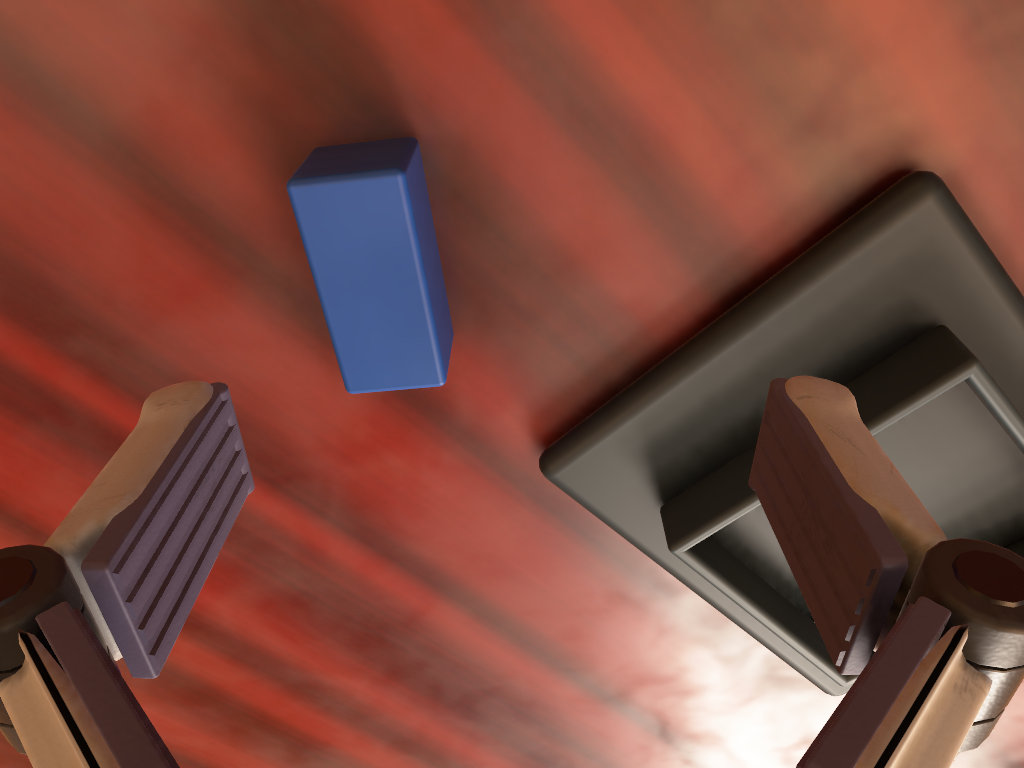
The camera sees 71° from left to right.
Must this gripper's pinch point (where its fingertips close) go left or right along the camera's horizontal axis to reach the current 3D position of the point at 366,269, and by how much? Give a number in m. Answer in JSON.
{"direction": "left", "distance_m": 0.033}

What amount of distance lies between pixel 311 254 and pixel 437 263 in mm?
36

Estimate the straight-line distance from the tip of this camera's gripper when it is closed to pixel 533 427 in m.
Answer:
0.102

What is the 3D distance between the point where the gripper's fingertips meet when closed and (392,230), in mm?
62

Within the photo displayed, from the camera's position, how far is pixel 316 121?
18.3 centimetres

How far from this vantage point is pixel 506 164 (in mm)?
189

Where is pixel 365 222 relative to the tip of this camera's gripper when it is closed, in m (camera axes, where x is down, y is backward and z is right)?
(-0.047, -0.033, -0.032)

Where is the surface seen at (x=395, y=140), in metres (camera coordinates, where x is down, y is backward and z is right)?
(-0.061, -0.182, -0.029)

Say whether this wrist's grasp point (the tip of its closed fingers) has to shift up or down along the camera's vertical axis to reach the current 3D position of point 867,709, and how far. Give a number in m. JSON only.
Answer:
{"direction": "down", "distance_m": 0.025}

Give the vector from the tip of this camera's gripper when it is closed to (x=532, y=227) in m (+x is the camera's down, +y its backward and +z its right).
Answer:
(-0.052, -0.062, 0.008)

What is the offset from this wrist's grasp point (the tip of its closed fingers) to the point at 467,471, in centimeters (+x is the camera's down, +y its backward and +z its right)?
(2.1, -11.2, -1.3)

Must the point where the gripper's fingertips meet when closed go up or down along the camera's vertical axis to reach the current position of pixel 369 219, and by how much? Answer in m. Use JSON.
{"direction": "up", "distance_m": 0.047}

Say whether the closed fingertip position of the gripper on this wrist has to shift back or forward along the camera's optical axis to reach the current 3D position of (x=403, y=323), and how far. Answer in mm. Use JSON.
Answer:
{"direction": "forward", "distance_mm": 48}

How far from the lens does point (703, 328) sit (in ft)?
0.707

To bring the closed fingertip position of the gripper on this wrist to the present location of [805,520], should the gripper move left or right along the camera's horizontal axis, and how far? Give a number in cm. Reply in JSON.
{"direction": "right", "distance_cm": 4.9}

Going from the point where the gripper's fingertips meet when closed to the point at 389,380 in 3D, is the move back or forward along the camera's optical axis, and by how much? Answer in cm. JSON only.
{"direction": "forward", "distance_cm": 5.8}

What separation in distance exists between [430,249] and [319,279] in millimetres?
29

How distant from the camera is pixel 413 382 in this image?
194mm

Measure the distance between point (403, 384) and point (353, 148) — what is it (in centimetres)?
6.1

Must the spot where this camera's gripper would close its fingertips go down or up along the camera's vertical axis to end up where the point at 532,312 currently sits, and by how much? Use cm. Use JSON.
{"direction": "up", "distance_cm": 3.0}
